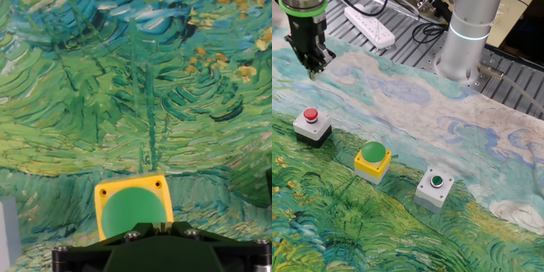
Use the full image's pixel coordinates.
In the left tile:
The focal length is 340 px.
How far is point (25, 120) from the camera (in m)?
0.394
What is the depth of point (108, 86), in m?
0.399
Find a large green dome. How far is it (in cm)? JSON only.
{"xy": [134, 205], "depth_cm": 31.7}
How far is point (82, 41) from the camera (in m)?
0.398
